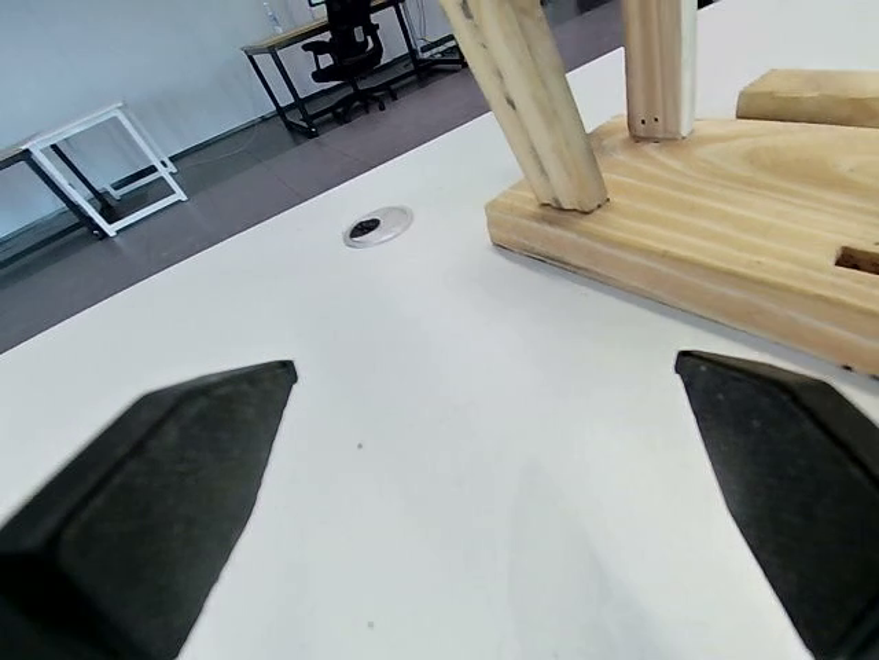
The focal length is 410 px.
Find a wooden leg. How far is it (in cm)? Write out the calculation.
Location: (504, 37)
Opposite edges: (495, 114), (566, 84)
Size in the image = √((566 − 495)² + (114 − 84)²) = 77 px
True size ≈ 3.8 cm
Depth = focal length × true size ÷ size in the image = 410 × 3.8 ÷ 77 = 20.2 cm
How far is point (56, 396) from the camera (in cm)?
29.5
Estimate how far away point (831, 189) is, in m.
0.20
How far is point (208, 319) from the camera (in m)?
0.32
